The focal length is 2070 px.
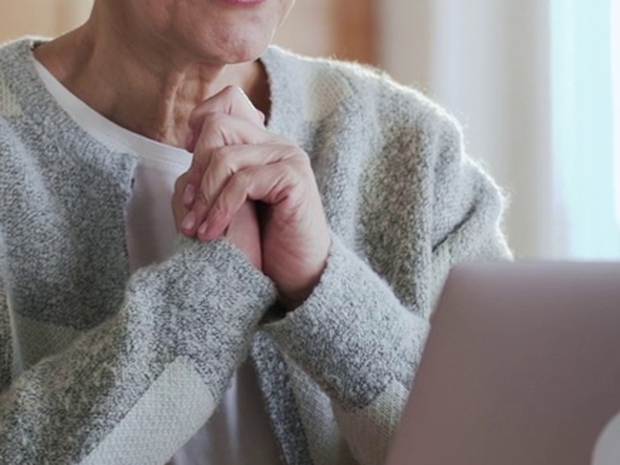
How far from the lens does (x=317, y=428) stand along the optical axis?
5.29 feet

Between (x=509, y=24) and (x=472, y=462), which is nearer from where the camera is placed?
(x=472, y=462)

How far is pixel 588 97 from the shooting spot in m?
3.48

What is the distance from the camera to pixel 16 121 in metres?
1.66

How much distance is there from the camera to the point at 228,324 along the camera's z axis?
4.48 ft

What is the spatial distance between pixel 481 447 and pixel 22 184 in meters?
0.64

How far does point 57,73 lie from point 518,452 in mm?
746

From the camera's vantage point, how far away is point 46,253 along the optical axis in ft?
5.30

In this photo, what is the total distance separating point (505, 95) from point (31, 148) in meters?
1.97

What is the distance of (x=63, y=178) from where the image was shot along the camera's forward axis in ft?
5.40

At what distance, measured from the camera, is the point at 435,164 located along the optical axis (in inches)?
67.2

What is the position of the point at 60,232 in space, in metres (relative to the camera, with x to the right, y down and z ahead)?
(-0.20, 0.00, 1.63)

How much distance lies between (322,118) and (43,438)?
1.60ft

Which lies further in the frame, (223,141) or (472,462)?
(223,141)

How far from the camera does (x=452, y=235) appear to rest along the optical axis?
1.69 metres

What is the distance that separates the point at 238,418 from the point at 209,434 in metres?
0.03

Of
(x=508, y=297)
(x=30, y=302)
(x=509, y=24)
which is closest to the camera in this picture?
(x=508, y=297)

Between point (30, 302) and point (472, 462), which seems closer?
point (472, 462)

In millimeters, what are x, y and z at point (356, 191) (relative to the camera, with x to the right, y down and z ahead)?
(37, -33, 1684)

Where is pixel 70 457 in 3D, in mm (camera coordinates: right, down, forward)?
(-156, 146, 1341)

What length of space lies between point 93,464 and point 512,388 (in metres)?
0.36

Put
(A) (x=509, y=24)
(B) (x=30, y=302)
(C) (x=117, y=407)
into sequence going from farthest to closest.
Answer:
1. (A) (x=509, y=24)
2. (B) (x=30, y=302)
3. (C) (x=117, y=407)

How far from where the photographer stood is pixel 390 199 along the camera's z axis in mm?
1684
